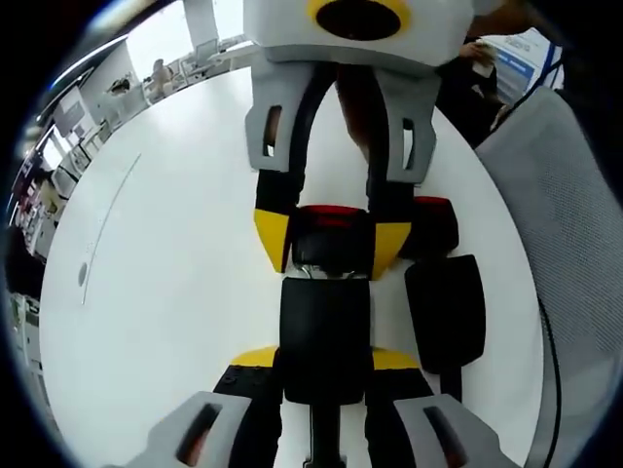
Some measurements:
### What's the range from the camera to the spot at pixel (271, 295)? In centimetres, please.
14.7

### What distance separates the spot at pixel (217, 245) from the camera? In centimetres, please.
16.4

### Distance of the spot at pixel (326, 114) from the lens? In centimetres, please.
24.5

